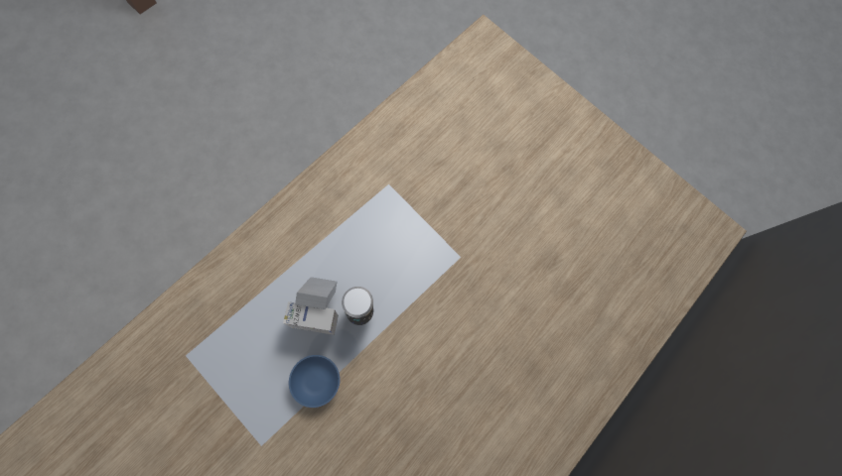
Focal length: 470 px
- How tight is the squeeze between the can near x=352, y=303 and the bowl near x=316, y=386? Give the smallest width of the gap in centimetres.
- approx. 8 cm
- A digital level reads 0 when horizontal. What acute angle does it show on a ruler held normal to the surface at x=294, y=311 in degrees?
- approx. 90°
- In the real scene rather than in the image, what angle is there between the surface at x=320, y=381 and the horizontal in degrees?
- approx. 0°
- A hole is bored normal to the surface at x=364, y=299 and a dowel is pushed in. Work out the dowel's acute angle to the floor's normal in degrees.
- approx. 2°
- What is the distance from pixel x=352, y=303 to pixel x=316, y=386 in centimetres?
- approx. 20 cm
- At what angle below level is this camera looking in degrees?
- approx. 73°
